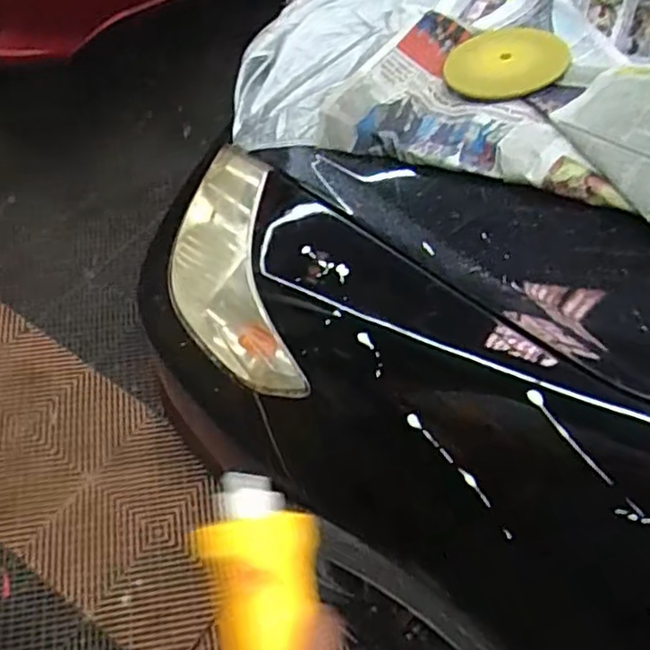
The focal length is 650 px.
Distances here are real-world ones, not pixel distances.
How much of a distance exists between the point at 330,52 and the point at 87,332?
983 mm

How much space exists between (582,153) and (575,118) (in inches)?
2.04

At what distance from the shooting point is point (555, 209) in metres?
0.685

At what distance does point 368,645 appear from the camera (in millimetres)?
1158

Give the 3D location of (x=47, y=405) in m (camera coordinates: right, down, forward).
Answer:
(-0.652, 0.188, 1.532)

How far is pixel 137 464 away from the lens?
147.4 centimetres

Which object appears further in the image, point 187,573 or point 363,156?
point 187,573

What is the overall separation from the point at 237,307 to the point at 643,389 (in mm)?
495

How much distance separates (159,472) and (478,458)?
0.866 metres

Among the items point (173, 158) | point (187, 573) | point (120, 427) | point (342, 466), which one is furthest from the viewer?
point (173, 158)

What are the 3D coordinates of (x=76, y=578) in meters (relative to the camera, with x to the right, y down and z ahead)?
(-0.507, 0.518, 1.334)

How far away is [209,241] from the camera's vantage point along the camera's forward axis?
1007 millimetres

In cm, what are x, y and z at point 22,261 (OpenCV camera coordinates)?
(-81.5, -17.0, 176.3)

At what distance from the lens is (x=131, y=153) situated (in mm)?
2095

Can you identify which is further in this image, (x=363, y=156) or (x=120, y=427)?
(x=120, y=427)

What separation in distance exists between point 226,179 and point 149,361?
2.338 ft

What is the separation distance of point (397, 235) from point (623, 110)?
26.0cm

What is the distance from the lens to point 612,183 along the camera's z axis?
2.131ft

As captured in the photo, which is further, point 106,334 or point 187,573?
point 106,334

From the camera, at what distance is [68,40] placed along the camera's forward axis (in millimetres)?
1638

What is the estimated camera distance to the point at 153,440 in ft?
4.942

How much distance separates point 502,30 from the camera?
2.807 feet

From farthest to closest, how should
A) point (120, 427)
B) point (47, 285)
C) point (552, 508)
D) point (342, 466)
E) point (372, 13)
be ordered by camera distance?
point (47, 285), point (120, 427), point (372, 13), point (342, 466), point (552, 508)
